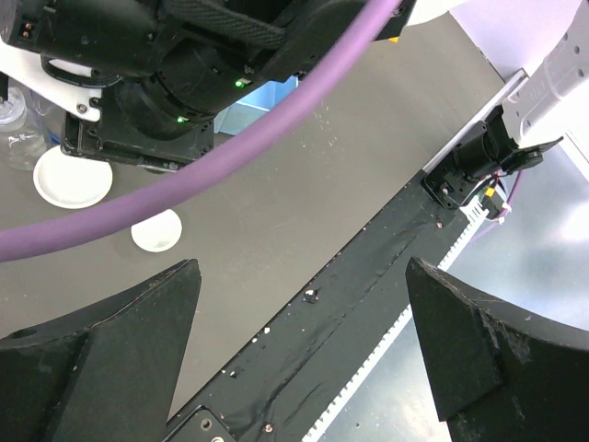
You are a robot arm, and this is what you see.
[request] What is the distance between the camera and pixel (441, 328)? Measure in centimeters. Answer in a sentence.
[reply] Seen from the camera, pixel (441, 328) lies at a depth of 11.0 centimeters.
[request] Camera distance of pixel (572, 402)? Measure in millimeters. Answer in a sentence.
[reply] From the viewpoint of this photo, pixel (572, 402) is 58 millimeters away.
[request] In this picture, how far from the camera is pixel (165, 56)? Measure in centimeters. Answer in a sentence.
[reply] The z-distance from the camera to pixel (165, 56) is 17.7 centimeters.
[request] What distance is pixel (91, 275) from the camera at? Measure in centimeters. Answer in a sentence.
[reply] The estimated depth of pixel (91, 275) from the camera is 34.9 centimeters.
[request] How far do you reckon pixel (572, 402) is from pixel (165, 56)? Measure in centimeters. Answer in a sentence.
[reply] The vector from pixel (572, 402) to pixel (165, 56) has a length of 19.7 centimeters.
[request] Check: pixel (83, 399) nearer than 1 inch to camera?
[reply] no
